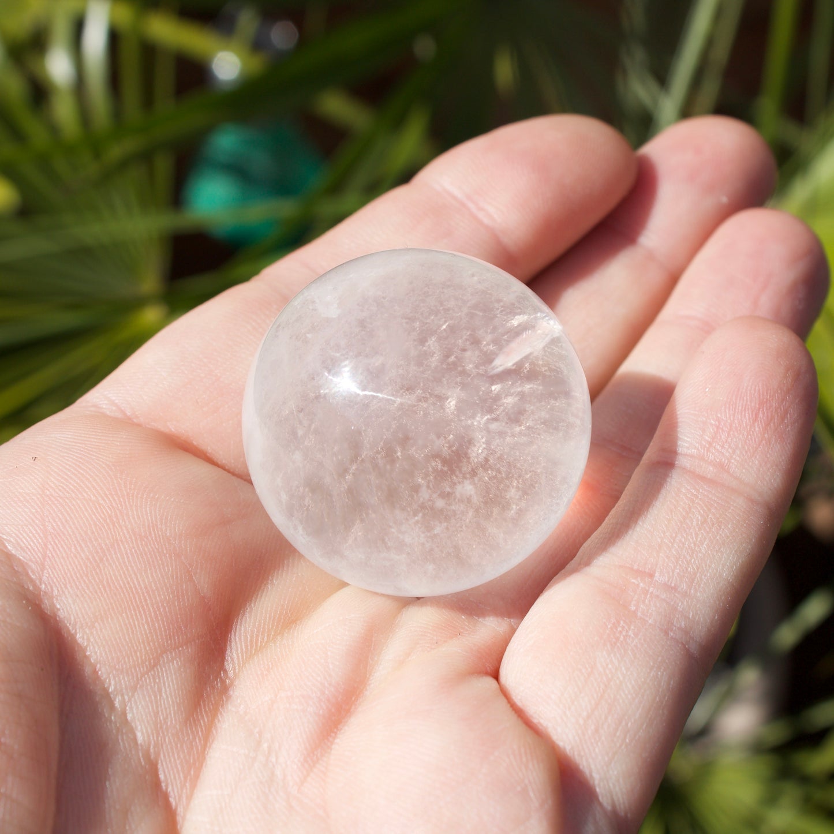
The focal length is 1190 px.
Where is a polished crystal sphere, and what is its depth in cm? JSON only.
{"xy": [416, 421], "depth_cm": 14.3}
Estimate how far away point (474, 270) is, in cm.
15.4
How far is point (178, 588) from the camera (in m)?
0.15
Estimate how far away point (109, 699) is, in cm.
14.3
